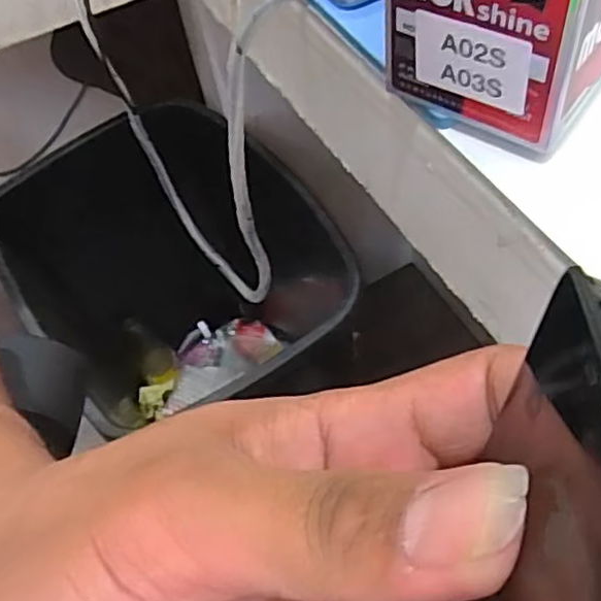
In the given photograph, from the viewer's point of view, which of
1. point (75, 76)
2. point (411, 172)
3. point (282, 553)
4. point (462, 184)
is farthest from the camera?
point (75, 76)

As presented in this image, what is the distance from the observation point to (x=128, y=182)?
0.803 metres

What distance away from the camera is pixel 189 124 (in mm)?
822

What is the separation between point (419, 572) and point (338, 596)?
1.6 centimetres

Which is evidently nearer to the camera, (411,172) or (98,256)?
(411,172)

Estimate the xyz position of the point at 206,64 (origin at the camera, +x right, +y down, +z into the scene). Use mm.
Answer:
(-106, -269, 768)

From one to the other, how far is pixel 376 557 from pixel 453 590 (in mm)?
13

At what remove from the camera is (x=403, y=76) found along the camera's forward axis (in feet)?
1.129

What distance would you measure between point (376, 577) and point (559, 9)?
0.782 feet

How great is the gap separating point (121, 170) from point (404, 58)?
0.527 m

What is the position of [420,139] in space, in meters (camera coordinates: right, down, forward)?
(0.066, -0.089, 0.367)

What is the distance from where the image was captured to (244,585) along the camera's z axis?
120 mm

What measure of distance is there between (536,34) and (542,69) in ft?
0.056

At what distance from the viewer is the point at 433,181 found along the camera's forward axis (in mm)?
381

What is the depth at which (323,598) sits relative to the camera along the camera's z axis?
0.377 feet

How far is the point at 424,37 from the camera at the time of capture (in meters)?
0.317

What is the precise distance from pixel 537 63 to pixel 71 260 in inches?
27.28

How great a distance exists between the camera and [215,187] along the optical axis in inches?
34.07

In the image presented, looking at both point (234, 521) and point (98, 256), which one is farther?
point (98, 256)

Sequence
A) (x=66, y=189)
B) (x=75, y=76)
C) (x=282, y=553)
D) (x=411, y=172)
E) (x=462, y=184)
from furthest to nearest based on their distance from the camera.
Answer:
(x=75, y=76)
(x=66, y=189)
(x=411, y=172)
(x=462, y=184)
(x=282, y=553)

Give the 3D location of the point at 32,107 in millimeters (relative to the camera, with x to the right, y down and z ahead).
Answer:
(-471, -342, 1214)

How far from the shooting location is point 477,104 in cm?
32.7

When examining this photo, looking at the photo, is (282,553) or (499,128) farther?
(499,128)
